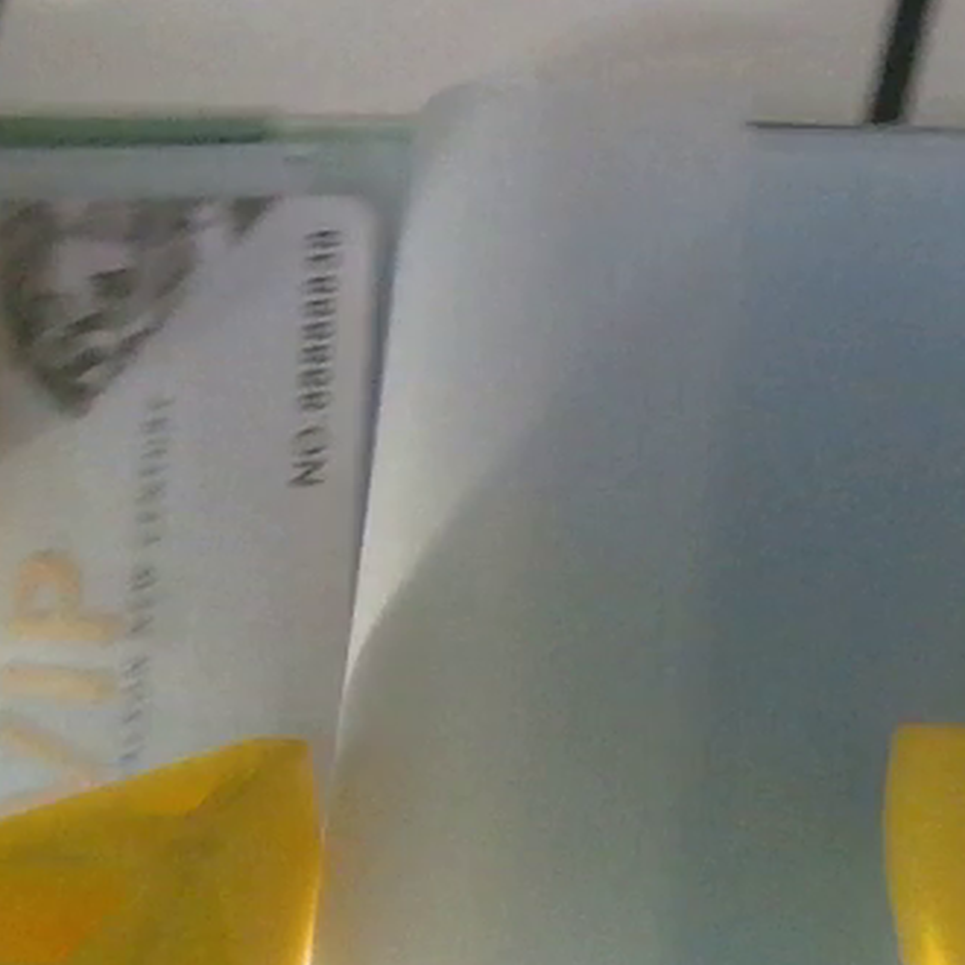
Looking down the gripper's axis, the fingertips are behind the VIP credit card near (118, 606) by 23 mm.
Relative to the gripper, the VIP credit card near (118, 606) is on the left.
